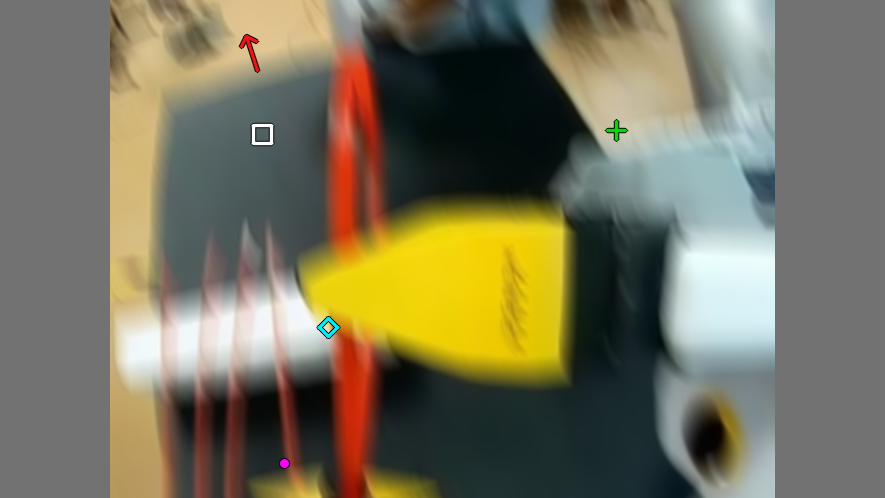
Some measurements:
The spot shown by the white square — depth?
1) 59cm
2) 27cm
1) 59cm
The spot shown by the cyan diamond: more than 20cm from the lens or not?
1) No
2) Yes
2) Yes
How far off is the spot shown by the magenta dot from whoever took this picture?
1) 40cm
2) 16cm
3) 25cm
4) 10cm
1) 40cm
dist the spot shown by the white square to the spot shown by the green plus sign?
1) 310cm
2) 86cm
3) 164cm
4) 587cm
3) 164cm
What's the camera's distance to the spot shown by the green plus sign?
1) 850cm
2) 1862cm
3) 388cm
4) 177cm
4) 177cm
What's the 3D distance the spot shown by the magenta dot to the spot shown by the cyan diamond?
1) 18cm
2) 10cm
1) 18cm
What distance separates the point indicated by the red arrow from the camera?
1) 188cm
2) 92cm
1) 188cm
